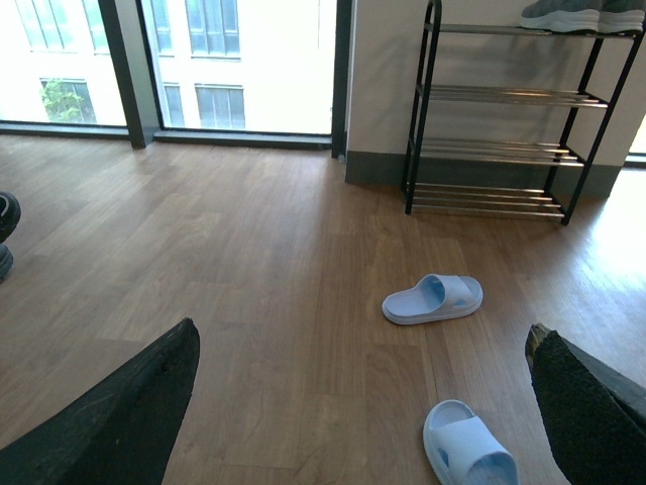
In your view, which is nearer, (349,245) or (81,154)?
(349,245)

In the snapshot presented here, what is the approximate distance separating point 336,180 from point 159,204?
597 mm

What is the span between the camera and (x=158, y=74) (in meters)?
1.842

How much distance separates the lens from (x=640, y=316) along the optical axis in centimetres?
84.9

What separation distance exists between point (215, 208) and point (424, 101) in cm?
69.1

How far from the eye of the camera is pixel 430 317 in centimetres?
81.5

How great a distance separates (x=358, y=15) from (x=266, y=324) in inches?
37.20

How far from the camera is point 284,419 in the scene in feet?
2.105

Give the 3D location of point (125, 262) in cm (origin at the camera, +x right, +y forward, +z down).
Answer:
(-48.8, 99.4, 3.5)

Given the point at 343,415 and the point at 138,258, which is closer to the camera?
the point at 343,415

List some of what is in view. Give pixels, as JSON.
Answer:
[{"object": "shoe rack", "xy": [505, 96]}]

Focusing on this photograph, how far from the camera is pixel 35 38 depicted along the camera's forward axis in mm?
1853

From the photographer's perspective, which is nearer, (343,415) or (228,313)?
(343,415)

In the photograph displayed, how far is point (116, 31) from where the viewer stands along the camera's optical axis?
1571mm

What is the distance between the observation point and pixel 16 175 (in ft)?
4.764

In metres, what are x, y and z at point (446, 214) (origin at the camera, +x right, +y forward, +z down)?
(0.376, 1.221, -0.101)

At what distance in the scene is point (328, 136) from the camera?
1.805m

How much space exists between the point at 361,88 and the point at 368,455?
1073mm
